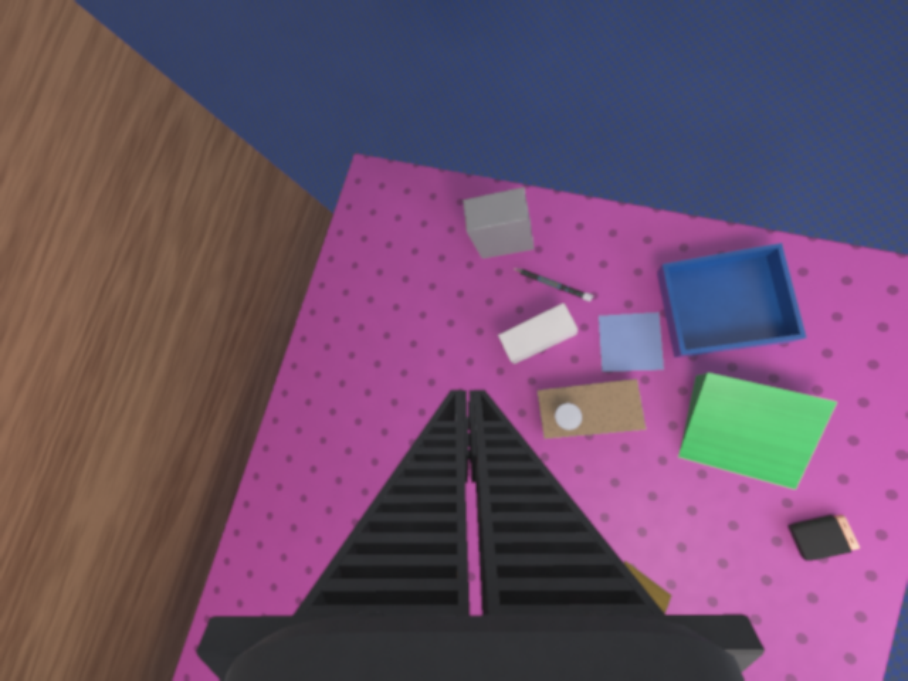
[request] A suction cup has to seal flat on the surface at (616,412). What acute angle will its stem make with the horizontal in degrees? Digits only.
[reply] 90
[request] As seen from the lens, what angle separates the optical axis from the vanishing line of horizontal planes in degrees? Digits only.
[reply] 73
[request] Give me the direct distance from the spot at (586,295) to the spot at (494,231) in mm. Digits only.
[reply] 116
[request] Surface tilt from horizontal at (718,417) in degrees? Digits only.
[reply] 24
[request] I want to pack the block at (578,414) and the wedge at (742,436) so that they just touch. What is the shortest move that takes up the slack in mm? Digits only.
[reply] 36
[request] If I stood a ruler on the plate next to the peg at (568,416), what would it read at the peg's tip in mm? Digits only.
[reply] 18
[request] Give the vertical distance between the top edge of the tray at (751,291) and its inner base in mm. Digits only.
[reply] 23
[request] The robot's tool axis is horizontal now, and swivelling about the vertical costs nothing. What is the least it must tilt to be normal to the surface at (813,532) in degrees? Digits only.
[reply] 88
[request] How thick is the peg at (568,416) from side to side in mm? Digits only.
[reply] 23
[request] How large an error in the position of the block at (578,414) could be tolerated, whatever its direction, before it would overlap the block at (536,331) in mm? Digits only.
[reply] 36
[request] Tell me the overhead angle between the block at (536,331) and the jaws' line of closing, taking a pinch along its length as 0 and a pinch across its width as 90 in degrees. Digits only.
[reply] 24
